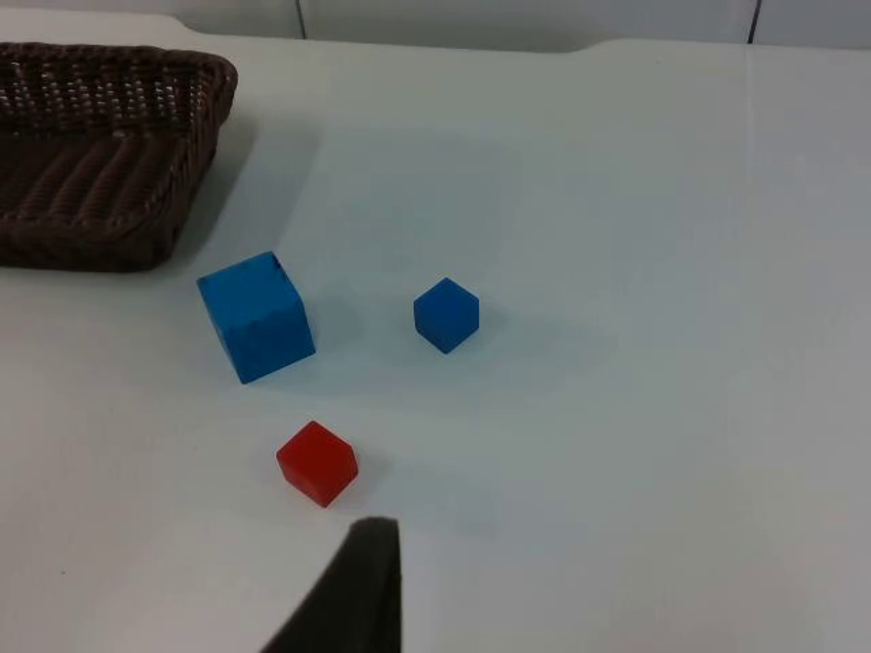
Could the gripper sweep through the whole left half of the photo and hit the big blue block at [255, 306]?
yes
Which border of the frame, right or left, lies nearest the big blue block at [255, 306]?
left
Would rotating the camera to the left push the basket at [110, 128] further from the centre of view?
no
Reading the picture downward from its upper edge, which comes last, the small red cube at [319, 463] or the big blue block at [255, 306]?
the small red cube
